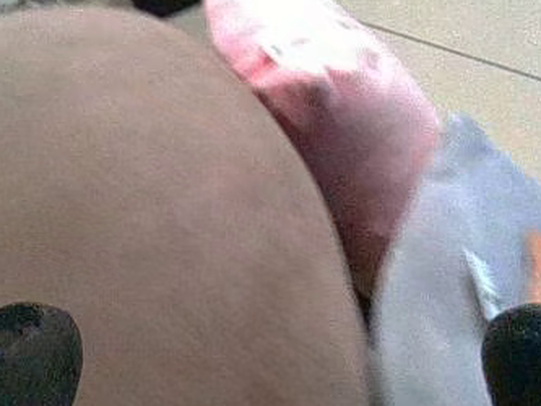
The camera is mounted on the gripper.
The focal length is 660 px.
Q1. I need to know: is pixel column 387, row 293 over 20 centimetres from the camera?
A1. Yes

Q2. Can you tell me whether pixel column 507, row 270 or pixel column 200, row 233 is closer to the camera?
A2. Pixel column 507, row 270 is the nearer one.

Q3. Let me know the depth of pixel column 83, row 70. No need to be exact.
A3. That's 45 centimetres.

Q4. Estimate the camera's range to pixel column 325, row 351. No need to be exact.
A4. Roughly 28 centimetres from the viewpoint.

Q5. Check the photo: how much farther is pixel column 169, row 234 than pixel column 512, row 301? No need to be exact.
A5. 7 centimetres behind.

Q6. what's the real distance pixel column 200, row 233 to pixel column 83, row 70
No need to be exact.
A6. Somewhere around 20 centimetres.

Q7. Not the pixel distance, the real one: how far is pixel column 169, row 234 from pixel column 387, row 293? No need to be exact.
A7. 10 centimetres

